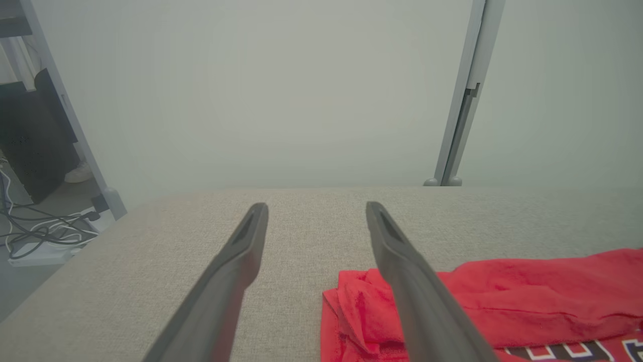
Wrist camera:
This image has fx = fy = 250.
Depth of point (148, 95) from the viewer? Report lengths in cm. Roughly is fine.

Roughly 57 centimeters from the viewpoint.

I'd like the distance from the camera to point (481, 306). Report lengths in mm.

Roughly 190 millimeters from the viewpoint.

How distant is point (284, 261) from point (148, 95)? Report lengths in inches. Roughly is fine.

The distance is about 23 inches.

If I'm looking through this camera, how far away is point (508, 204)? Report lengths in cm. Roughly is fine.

Its depth is about 37 centimeters.

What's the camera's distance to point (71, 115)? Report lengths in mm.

It's 576 millimeters away.

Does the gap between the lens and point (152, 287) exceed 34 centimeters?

Nope.

